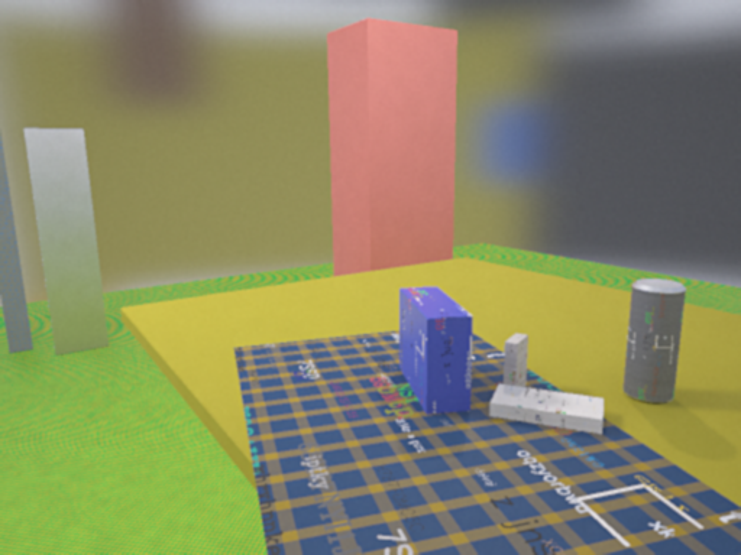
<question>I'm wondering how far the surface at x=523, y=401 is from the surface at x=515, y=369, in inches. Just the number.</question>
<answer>2.0</answer>
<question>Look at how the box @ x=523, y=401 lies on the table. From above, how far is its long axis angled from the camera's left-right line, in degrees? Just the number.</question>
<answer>22</answer>
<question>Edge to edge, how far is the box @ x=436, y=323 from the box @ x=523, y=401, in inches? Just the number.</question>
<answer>0.9</answer>
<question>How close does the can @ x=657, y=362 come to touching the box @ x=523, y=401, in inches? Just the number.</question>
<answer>2.2</answer>
